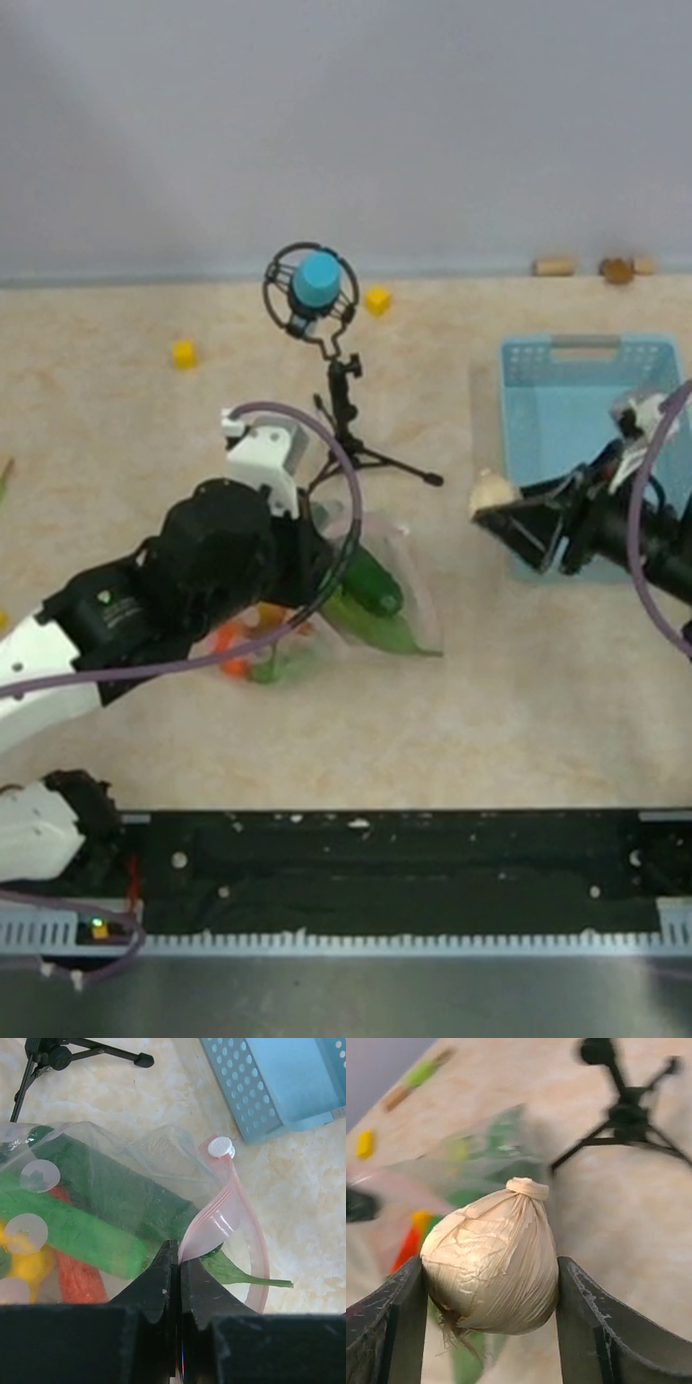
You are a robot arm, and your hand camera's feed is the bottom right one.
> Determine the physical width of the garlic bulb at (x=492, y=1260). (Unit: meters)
Looks like 0.040 meters.
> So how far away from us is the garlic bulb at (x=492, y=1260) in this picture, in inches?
It's roughly 4.9 inches from the lens.
